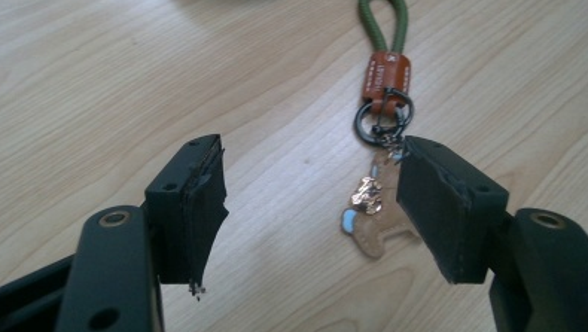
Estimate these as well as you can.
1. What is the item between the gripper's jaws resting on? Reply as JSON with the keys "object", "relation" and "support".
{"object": "keychain", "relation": "on", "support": "wood-grain surface"}
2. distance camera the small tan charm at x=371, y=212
around 6.5 inches
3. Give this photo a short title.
Gripper Over a Keychain
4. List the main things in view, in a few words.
Gripper jaws, keychain, wood-grain surface
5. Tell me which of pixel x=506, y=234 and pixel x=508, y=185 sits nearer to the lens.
pixel x=506, y=234
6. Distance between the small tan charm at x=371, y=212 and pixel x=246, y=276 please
around 2.8 inches
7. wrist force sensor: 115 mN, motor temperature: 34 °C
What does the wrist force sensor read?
The wrist force sensor reads 115 mN.
